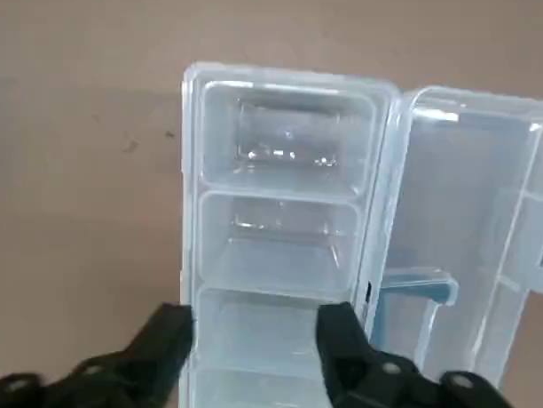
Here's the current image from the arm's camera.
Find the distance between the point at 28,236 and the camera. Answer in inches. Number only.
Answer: 12.0
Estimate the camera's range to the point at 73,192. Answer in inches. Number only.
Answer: 11.5
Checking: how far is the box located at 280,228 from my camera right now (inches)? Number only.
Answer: 11.2
